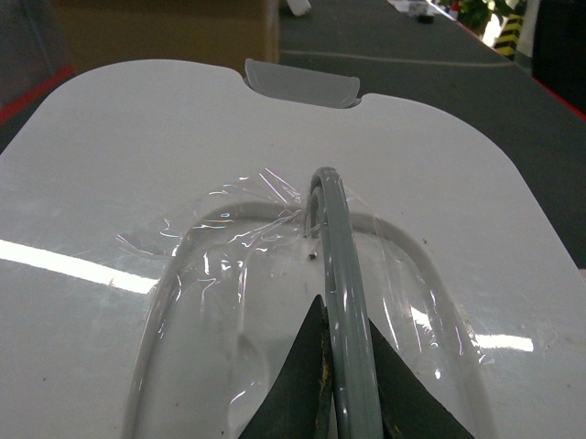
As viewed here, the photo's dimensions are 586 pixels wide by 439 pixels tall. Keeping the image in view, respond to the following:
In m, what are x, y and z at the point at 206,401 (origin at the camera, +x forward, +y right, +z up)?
(0.099, -0.025, -0.048)

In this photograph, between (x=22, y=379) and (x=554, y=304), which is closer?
(x=22, y=379)

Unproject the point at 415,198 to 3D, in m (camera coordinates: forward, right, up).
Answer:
(0.164, 0.052, 0.012)

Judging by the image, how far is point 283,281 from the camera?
0.13 meters

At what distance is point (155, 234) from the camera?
0.432ft

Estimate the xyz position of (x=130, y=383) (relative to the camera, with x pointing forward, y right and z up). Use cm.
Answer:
(9.9, -4.5, -4.3)

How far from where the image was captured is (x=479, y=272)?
5.60 inches

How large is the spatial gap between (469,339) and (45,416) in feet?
0.41

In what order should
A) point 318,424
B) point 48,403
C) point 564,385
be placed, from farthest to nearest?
point 564,385
point 48,403
point 318,424

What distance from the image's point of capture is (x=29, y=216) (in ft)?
0.43

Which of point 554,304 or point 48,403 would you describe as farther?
point 554,304

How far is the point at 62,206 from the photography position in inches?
5.33

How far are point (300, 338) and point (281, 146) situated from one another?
0.372 ft

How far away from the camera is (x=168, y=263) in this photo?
0.12m

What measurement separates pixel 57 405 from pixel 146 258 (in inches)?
1.88

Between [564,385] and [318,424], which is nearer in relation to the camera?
[318,424]

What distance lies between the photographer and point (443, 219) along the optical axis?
15.8 cm

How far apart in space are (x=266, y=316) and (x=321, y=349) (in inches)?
1.82

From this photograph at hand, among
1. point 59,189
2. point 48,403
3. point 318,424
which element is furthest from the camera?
point 59,189

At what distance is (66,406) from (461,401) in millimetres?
108

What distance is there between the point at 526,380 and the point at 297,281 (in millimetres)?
79

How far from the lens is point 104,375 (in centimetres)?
9.9

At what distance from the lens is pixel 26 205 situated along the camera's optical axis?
134 mm
